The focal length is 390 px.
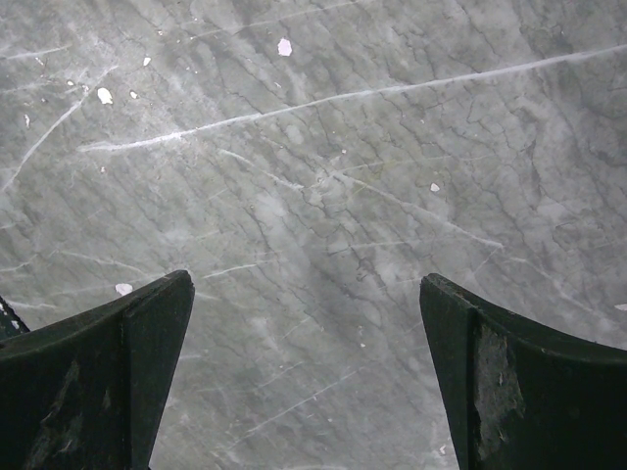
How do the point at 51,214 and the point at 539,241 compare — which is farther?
the point at 51,214

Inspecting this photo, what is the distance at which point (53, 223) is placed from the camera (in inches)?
8.47

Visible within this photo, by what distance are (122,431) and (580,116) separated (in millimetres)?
213

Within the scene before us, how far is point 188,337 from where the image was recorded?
0.746 feet

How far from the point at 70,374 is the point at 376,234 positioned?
150 mm

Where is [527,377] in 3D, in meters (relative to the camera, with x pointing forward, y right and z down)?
(0.077, 0.041, 0.029)

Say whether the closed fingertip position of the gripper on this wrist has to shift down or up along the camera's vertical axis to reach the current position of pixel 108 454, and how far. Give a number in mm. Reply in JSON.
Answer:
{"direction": "down", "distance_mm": 35}

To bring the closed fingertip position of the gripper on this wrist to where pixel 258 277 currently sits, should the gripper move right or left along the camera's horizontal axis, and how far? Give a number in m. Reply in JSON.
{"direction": "left", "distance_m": 0.031}

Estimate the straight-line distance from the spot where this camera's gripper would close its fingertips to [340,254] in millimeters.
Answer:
56

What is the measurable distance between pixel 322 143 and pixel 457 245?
0.086 metres

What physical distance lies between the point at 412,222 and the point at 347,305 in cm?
5.8

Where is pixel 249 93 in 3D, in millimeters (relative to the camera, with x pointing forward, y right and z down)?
(186, -35, -67)

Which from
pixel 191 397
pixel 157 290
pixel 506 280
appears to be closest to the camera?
pixel 157 290

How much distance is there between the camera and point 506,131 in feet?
0.590

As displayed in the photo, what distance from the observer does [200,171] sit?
7.83 inches

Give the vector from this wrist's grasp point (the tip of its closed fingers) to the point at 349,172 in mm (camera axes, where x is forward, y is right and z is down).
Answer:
(42, 17, -46)

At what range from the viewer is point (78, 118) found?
0.648ft

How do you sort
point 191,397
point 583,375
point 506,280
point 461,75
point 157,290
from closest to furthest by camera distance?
point 583,375 < point 157,290 < point 461,75 < point 506,280 < point 191,397

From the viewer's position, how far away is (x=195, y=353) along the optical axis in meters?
0.230

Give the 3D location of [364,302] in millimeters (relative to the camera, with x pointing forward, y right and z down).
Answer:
(210, 24, 38)

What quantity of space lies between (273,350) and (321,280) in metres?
0.053

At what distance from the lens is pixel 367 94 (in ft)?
0.594

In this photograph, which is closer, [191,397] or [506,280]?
[506,280]

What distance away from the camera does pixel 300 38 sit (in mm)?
177

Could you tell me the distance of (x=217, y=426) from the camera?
0.244m

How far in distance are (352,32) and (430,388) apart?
193 mm
